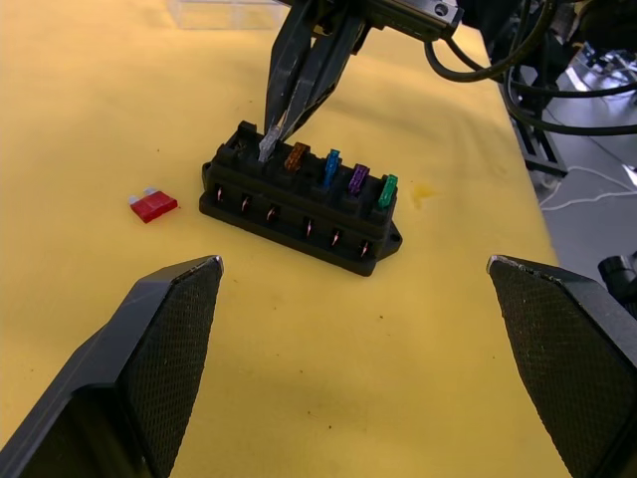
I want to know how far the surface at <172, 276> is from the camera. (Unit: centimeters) about 7.8 cm
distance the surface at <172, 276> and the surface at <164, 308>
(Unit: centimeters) about 1.1 cm
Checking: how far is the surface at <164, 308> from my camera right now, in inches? about 2.7 in
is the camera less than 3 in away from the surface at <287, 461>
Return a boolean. false
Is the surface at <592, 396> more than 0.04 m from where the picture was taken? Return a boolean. true
